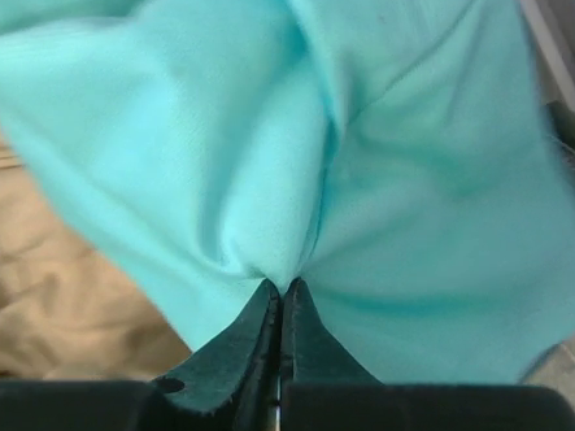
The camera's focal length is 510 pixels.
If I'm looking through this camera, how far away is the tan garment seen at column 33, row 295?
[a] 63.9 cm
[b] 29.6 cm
b
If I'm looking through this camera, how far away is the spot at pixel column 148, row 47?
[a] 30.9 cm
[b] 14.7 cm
b
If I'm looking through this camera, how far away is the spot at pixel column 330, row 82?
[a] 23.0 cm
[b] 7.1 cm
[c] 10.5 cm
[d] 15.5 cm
d
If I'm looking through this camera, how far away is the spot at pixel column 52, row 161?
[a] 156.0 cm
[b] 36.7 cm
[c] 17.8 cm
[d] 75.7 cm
c
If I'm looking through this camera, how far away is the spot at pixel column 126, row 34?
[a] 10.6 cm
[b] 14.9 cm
b
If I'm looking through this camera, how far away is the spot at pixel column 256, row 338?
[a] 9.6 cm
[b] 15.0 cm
a
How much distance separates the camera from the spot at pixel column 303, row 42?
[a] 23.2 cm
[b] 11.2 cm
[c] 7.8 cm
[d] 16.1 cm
d
